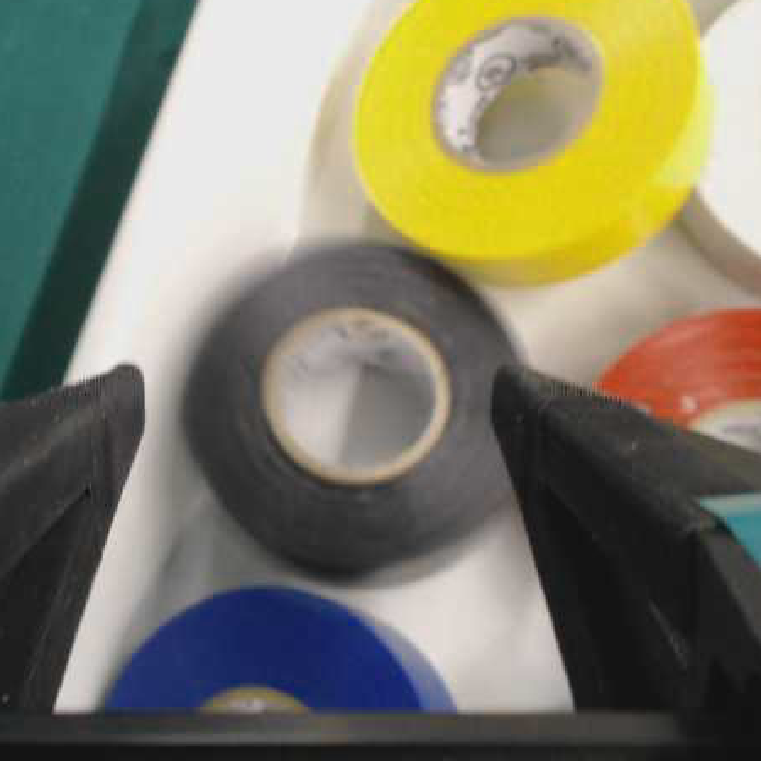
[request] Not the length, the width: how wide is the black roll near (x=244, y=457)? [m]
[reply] 0.070 m
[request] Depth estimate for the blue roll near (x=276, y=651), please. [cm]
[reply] 19.8 cm
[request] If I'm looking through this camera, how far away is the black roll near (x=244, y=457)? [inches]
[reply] 9.0 in
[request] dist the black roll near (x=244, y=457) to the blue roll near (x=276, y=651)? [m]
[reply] 0.045 m
